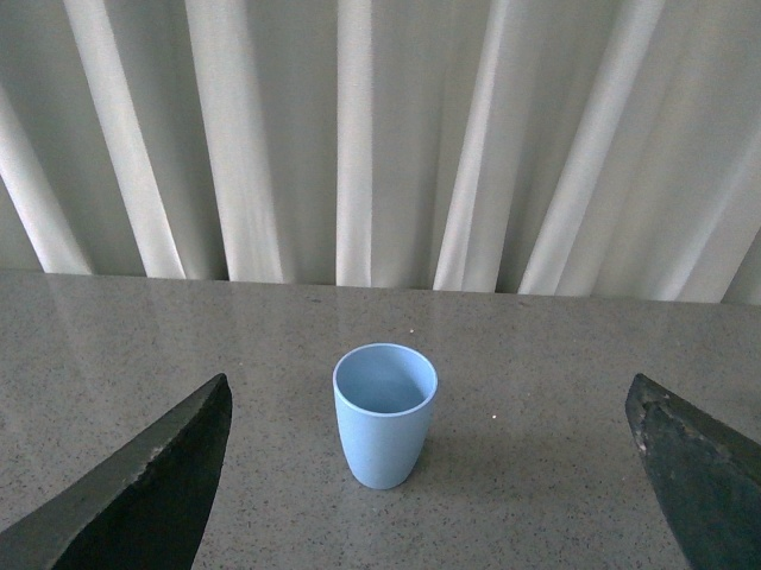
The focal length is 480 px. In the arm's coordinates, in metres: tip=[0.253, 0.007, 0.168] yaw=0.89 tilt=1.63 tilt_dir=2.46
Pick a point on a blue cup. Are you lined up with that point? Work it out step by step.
Blue cup: at (383, 416)
Where the gripper would land if lowered straight down: below the picture
Gap right in the picture ≈ -0.002 m
Gap up in the picture ≈ 0.166 m
Picture right, in the arm's axes = (cos(yaw), sin(yaw)) = (cos(0.89), sin(0.89)) = (0.629, 0.777)
Picture up, in the arm's axes = (-sin(yaw), cos(yaw)) = (-0.777, 0.629)
Move = gap right × picture right + gap up × picture up = -0.002 × (0.629, 0.777) + 0.166 × (-0.777, 0.629) = (-0.130, 0.103) m
Target = tip + move = (0.253, 0.007) + (-0.130, 0.103) = (0.123, 0.110) m
Distance to move = √((-0.130)² + 0.103²) = 0.166 m
Lined up (within 0.02 m)? 0.166 ≥ 0.02, so no
